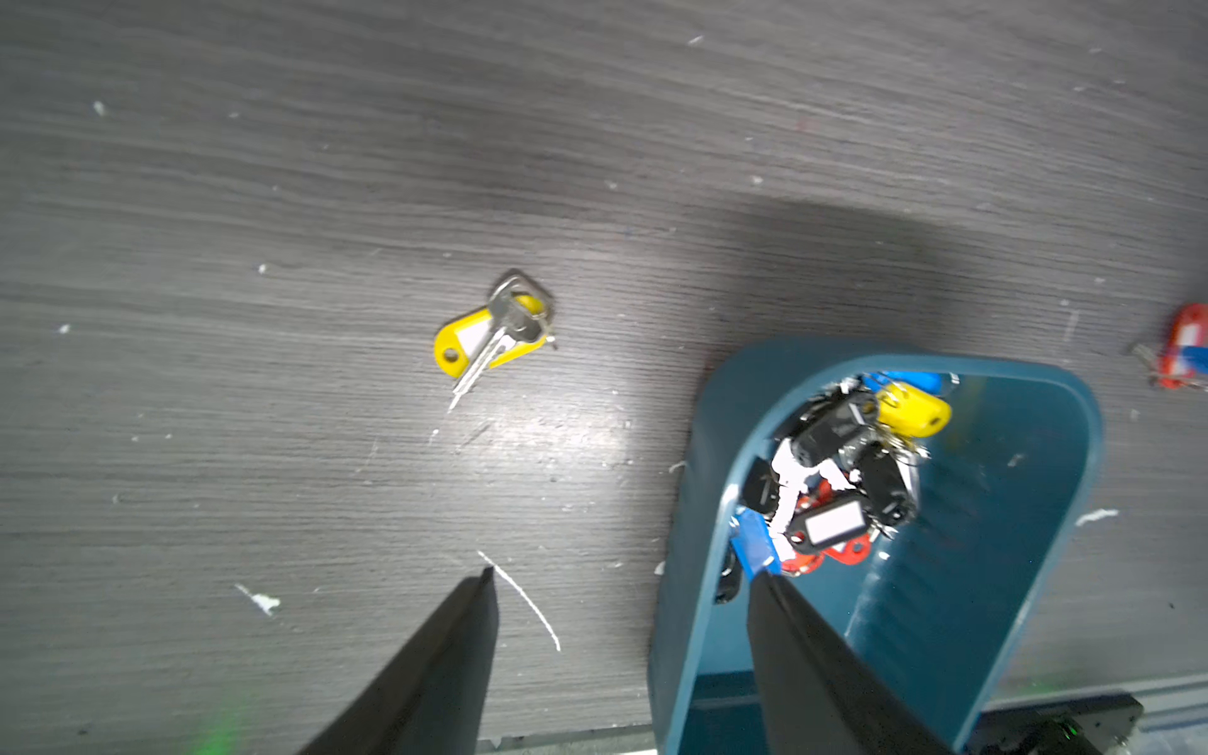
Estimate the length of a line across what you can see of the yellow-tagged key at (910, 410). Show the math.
Real size ≈ 2.4 cm
Opposite edges: (900, 434), (920, 390)
Size in the image = √((920 − 900)² + (434 − 390)²) = 48 px
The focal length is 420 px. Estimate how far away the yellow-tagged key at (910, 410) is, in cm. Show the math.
Distance from the camera = focal length × real size ÷ size in the image = 420 × 2.4 ÷ 48 = 21.0 cm
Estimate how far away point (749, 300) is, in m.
0.19
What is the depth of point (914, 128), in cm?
18.1
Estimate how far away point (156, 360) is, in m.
0.16
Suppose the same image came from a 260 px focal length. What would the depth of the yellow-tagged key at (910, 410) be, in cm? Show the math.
Distance from the camera = focal length × real size ÷ size in the image = 260 × 2.4 ÷ 48 = 13.0 cm
